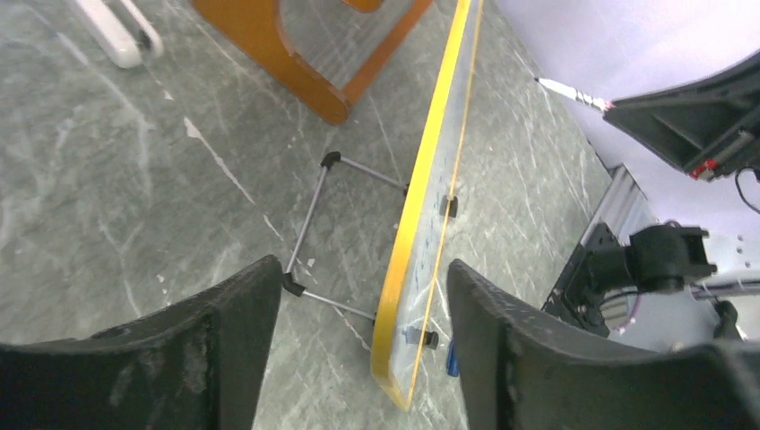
Projected onto the approach axis, the distance from the fingertips to the marker at pixel (597, 103) comes to 0.226 meters.
The board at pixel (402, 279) is at a depth of 0.127 meters.
To line up with the marker at pixel (597, 103), the gripper must shift right.
Taken left-right from the claw, the board is located 0.014 meters to the right.
